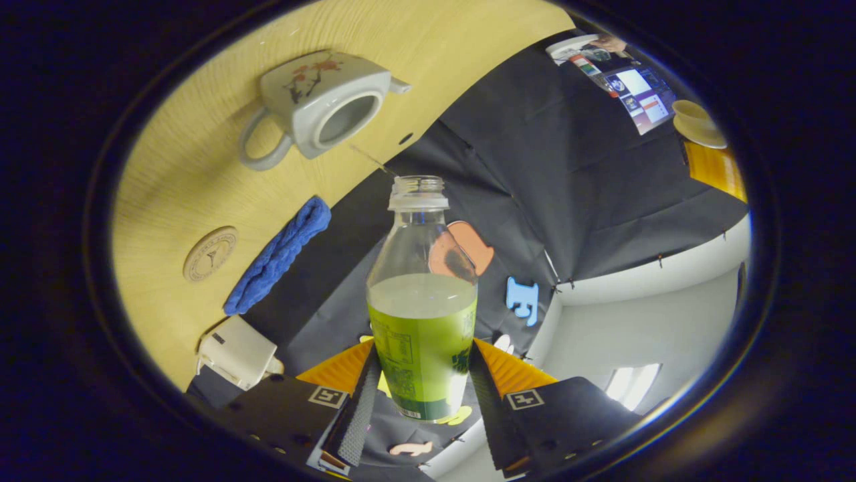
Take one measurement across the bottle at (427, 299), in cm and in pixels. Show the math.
True size: about 5.4 cm
Edges: (367, 299), (476, 299)
Apparent size = 476 - 367 = 109 px
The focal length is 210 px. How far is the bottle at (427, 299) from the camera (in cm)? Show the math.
Distance from the camera = focal length * true size / apparent size = 210 * 5.4 / 109 = 10.4 cm
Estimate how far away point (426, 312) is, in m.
0.09
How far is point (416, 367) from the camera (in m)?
0.09
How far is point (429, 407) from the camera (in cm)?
10.2
